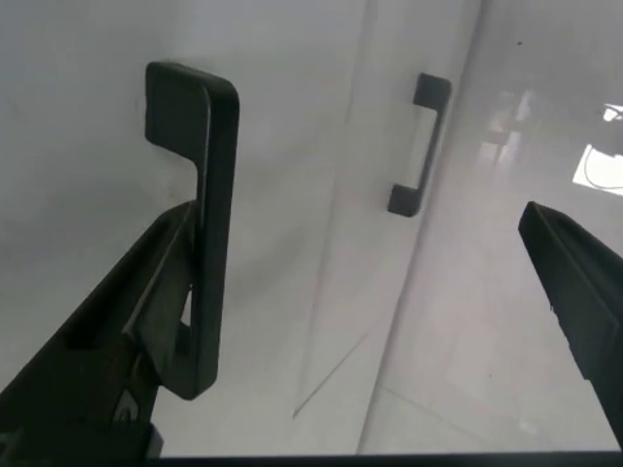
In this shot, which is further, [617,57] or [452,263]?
[452,263]

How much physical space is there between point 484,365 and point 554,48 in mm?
359

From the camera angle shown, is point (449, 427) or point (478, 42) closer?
point (478, 42)

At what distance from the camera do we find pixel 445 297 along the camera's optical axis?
511 millimetres

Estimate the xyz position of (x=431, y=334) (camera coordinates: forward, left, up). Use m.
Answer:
(0.533, -0.155, -0.130)

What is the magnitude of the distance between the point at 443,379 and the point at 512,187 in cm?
26.4

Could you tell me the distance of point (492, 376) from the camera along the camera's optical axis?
504mm

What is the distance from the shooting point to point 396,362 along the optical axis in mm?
573

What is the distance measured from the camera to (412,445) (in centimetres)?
59.7

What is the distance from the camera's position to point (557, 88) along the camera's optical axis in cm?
39.7

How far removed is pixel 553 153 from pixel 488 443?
373 millimetres

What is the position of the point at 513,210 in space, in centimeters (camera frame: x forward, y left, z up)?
(44.5, -21.9, 2.4)

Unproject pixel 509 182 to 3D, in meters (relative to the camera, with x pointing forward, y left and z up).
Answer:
(0.440, -0.212, 0.054)

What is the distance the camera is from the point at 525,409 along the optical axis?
492 millimetres

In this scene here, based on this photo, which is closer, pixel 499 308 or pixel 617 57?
pixel 617 57

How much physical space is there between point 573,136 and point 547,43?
0.305ft

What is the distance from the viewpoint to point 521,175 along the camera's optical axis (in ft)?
1.42

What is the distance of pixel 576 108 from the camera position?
0.39 meters

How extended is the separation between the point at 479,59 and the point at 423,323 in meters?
0.32

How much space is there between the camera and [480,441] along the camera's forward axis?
53.5cm

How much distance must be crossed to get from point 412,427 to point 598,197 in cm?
38.8
